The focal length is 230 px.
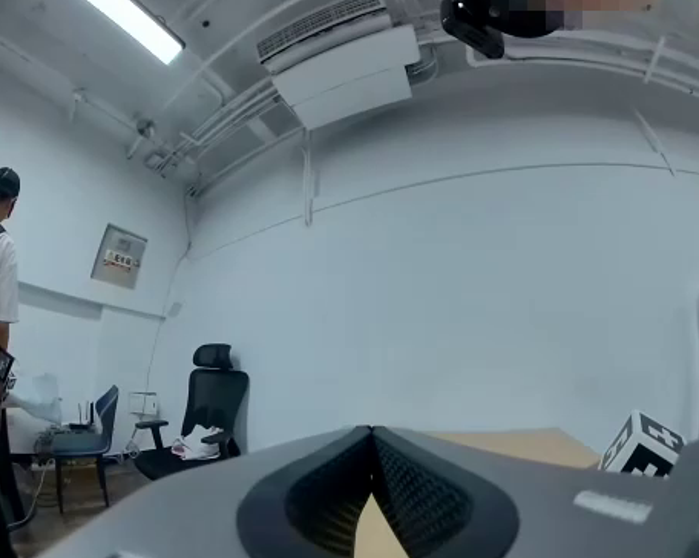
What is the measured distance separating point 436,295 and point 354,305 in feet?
1.412

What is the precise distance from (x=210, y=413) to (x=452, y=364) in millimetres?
1538

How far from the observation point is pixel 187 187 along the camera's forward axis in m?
2.399

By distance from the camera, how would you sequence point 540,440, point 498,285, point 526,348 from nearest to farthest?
point 540,440
point 526,348
point 498,285

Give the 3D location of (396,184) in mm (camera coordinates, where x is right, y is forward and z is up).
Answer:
(284, 1412, 596)

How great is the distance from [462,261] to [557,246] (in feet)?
1.600

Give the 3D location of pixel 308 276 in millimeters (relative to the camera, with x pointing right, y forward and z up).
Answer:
(-254, 1447, 17)

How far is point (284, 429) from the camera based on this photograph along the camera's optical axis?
1158 mm

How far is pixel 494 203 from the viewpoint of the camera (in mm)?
1099

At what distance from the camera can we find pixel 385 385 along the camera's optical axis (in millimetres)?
1015

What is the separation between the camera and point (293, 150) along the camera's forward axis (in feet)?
6.776

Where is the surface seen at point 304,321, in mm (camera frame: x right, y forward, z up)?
(-271, 1347, -246)

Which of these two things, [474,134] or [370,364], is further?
[474,134]

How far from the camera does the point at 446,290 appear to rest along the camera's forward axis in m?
1.053

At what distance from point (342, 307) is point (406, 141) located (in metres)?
1.230

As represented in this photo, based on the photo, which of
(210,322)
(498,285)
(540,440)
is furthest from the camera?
(210,322)

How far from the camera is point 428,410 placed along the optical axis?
2.915 ft

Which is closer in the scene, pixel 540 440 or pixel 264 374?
pixel 540 440

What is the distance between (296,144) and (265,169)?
0.379m

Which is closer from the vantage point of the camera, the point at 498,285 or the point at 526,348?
the point at 526,348

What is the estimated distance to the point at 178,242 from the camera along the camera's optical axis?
2288mm

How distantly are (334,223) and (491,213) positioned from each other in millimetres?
924

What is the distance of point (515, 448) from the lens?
55.5 centimetres
